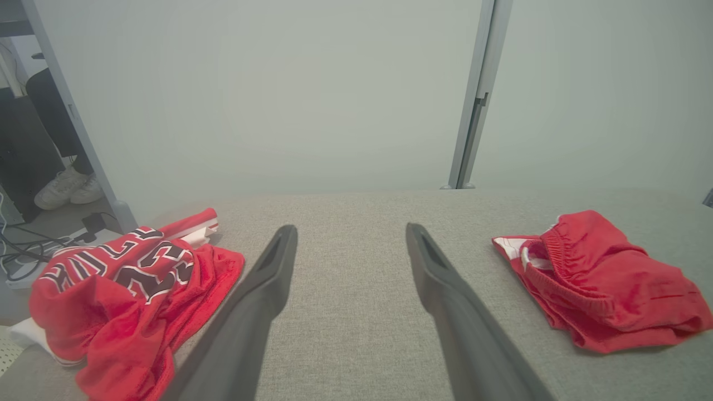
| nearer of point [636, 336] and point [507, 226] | point [636, 336] |
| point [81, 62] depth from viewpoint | 574 mm |
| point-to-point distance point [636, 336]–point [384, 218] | 300 mm |
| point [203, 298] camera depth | 278 mm |
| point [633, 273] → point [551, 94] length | 668 mm |
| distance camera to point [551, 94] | 723 mm |
